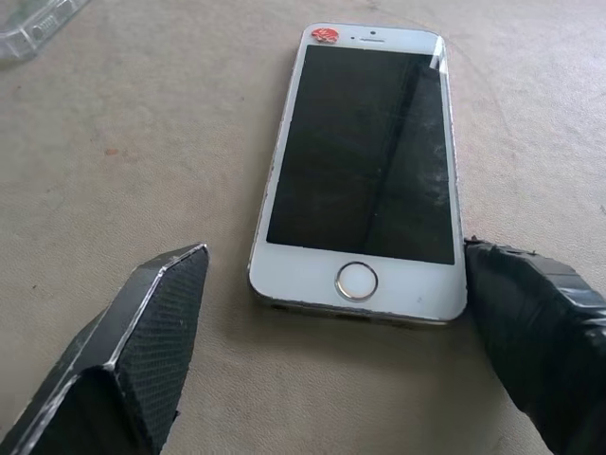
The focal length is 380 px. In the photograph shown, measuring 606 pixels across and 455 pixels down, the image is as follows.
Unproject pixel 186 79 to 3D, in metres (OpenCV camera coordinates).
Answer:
(-0.045, -0.060, 0.150)

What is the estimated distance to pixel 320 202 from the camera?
0.106m

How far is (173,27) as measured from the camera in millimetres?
170

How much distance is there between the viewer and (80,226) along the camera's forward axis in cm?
11.3

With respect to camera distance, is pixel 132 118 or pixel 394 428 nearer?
pixel 394 428

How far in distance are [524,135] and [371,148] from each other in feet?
0.202

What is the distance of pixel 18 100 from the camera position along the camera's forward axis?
145 millimetres

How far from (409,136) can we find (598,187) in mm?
65

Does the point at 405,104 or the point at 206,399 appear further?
the point at 405,104

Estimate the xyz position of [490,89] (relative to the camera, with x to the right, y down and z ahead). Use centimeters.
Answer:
(7.7, -5.5, 14.7)

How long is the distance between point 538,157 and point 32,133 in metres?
0.180

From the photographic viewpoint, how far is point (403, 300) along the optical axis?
0.296 feet

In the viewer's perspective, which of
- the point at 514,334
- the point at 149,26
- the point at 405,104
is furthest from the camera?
the point at 149,26

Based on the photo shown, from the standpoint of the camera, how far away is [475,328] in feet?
0.312

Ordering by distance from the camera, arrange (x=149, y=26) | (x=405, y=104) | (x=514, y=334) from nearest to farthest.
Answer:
(x=514, y=334)
(x=405, y=104)
(x=149, y=26)

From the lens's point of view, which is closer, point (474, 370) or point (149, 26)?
point (474, 370)

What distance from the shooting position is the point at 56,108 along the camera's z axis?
0.142 m

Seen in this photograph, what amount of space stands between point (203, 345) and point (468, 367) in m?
0.066

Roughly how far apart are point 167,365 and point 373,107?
0.330 feet

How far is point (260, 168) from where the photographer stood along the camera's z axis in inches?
4.90

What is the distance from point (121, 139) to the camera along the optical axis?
133mm

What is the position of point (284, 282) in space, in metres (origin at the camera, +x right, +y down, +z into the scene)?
(-0.003, 0.014, 0.092)

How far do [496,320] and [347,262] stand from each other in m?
0.036
